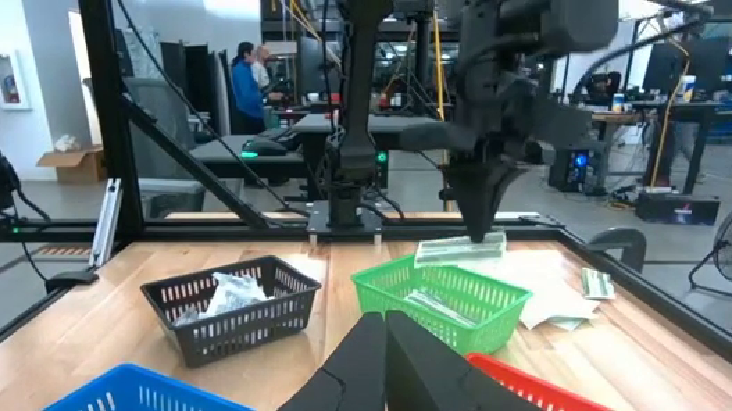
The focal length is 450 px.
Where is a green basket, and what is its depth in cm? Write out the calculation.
Position in the image: (488, 300)
Edge pixels: (356, 274), (513, 329)
Size in the image = √((513 - 356)² + (329 - 274)²) = 166 px
Physical size ≈ 16.9 cm
Distance from the camera = focal length × physical size / size in the image = 450 × 16.9 / 166 = 45.8 cm
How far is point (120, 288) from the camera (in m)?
0.588
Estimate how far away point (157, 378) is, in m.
0.312
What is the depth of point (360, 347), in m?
0.082
